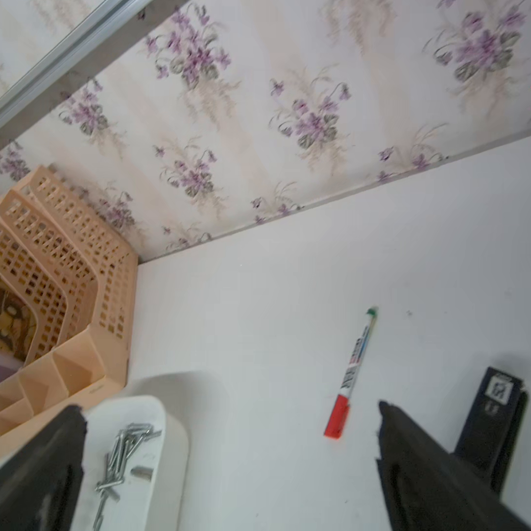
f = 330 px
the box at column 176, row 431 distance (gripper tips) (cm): 36.5
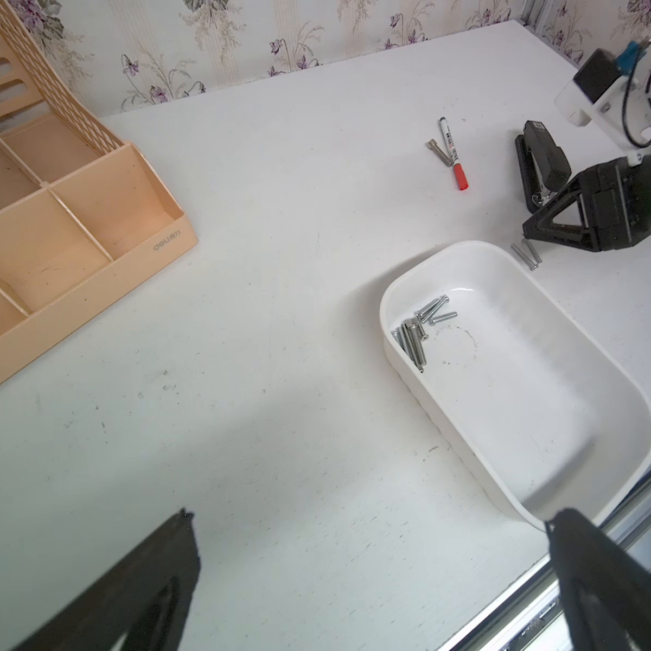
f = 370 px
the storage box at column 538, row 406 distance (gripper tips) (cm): 32.0
